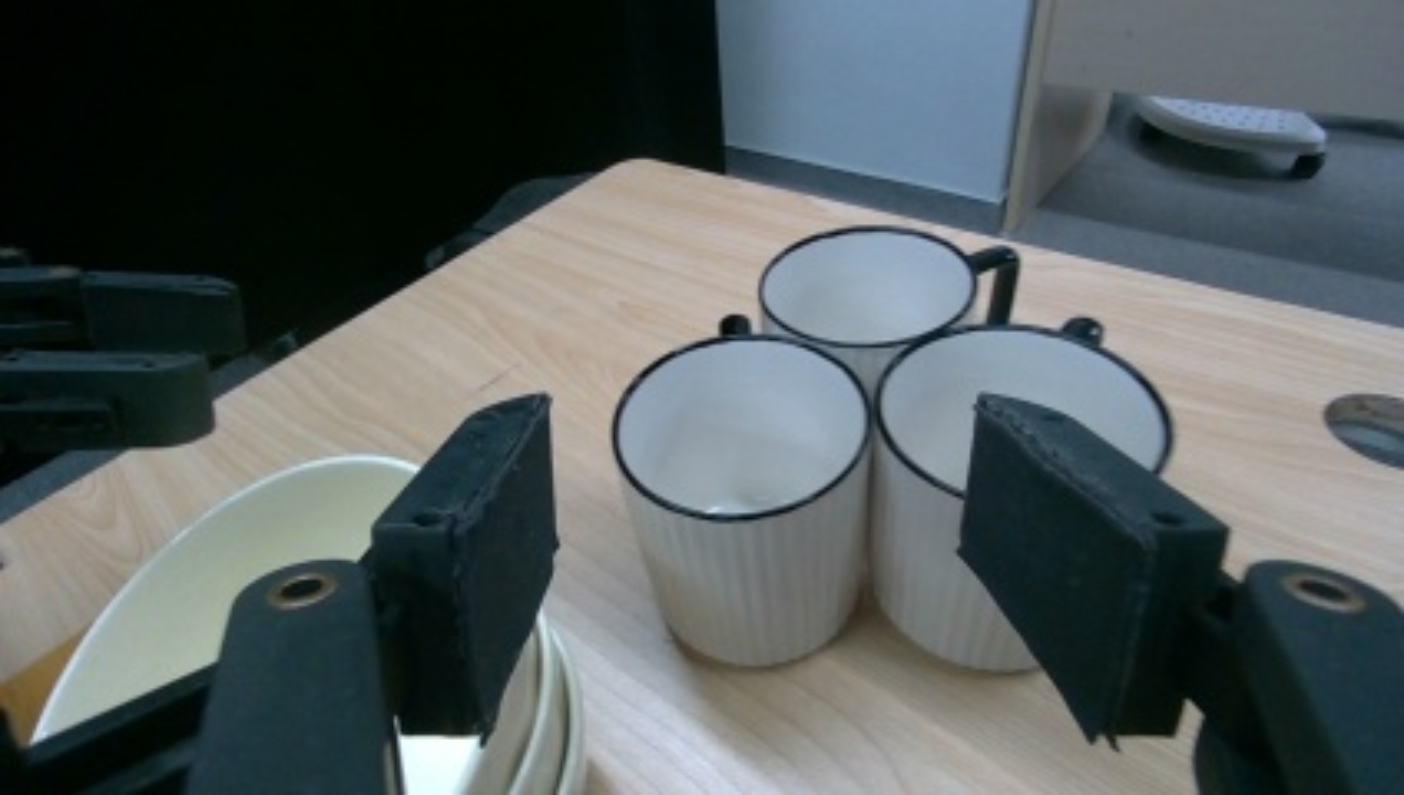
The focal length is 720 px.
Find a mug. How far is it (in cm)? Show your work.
Position in the image: (743, 419)
Edges: (741, 336), (741, 664)
Size in pixels = 664 − 336 = 328 px
True size ≈ 12.1 cm
Distance from the camera = focal length × true size / size in pixels = 720 × 12.1 / 328 = 26.6 cm
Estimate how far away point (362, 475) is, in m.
0.202
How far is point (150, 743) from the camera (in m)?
0.061
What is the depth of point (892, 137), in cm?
158.9
